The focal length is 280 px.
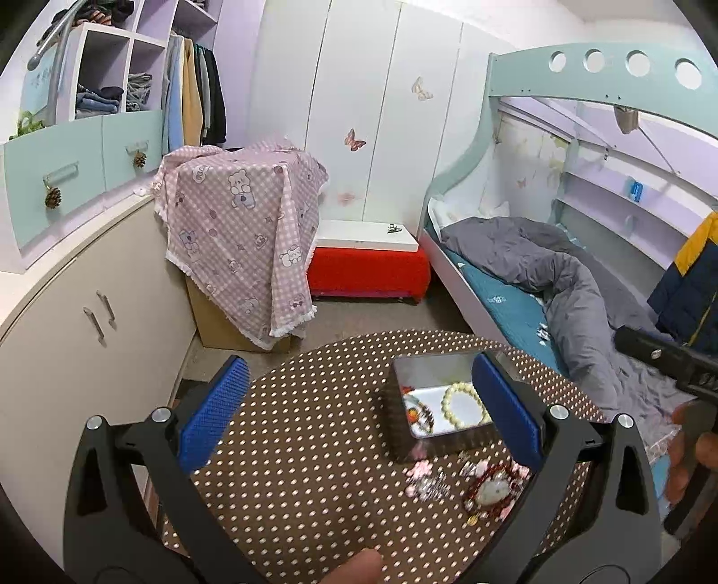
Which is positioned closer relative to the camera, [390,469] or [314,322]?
[390,469]

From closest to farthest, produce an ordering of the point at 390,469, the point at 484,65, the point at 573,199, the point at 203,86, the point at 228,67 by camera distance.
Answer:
the point at 390,469 < the point at 203,86 < the point at 228,67 < the point at 484,65 < the point at 573,199

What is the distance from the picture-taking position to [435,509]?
18.6 centimetres

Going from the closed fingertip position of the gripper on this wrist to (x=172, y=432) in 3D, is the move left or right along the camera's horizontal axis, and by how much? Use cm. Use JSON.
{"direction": "left", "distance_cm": 5.5}

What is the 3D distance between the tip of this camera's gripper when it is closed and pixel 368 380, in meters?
0.213

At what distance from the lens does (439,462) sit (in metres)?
0.234

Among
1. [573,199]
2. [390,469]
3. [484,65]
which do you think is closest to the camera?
[390,469]

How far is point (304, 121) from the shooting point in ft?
4.437

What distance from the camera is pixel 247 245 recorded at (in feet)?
2.961

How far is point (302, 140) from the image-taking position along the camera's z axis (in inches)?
55.51

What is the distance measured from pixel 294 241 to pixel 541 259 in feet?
3.430

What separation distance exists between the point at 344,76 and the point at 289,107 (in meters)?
0.355

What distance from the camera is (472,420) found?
0.278 meters

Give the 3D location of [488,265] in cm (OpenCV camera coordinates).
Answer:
(61.5, -5.9, 123.4)

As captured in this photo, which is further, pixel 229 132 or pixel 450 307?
pixel 450 307

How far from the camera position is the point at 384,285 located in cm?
156.5

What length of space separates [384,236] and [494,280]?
65.2cm

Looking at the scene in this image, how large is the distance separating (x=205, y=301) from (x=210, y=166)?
0.546 metres

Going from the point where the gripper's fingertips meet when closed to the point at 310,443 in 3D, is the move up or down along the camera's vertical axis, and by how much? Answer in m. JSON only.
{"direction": "down", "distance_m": 0.132}

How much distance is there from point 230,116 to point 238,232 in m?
0.836

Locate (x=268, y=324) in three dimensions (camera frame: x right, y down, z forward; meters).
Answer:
(-0.366, 0.183, 1.053)

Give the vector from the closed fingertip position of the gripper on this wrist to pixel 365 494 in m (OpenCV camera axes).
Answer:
(0.005, 0.166, 0.069)

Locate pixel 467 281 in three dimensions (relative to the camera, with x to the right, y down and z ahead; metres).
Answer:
(0.489, 0.015, 1.205)

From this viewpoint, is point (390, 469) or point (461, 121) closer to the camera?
point (390, 469)

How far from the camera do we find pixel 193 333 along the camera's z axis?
109.5 centimetres

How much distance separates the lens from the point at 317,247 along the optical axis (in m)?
1.436

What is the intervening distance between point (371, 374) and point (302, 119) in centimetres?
146.4
